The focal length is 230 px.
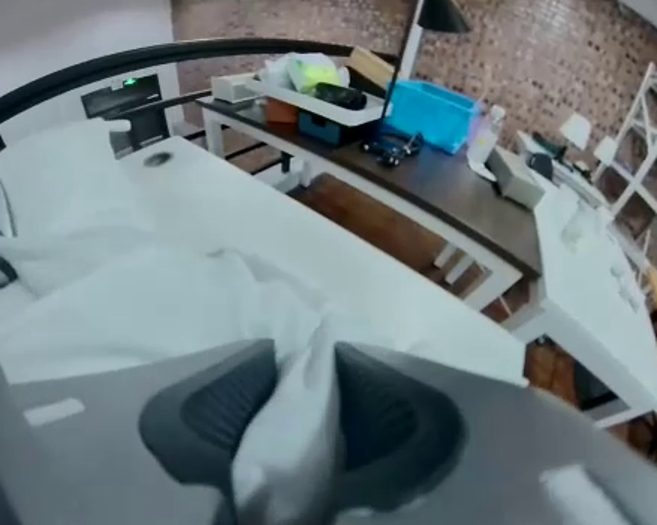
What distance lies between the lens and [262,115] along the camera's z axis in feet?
2.00

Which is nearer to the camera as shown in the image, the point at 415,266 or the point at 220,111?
the point at 220,111

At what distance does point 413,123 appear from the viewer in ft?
2.10

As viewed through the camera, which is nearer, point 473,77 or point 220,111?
point 220,111

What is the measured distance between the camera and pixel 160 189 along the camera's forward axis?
1.023 ft

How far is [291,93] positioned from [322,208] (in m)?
1.13

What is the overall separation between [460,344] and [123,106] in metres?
7.14

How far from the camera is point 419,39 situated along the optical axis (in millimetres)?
1512

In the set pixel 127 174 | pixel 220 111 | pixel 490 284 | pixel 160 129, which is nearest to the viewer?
pixel 127 174

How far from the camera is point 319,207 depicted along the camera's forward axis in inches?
62.44

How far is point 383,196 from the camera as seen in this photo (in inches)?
19.72

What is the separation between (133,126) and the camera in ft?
13.01

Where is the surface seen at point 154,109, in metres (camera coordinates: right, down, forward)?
(-0.671, -0.589, 0.606)

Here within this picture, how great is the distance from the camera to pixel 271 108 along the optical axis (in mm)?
538

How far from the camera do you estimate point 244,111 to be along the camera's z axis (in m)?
0.63

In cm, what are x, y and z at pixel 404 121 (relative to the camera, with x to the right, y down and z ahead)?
(26.4, -45.6, 65.3)

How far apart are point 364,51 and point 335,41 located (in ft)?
7.22

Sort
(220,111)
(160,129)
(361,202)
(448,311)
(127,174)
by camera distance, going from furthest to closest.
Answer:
(160,129) > (361,202) > (220,111) > (127,174) > (448,311)

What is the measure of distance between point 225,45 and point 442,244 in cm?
172.2

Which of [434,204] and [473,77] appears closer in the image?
[434,204]

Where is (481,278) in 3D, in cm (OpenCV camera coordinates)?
(36.8, 4.6, 50.3)

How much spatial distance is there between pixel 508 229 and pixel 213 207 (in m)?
0.59

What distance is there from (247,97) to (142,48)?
0.44 meters
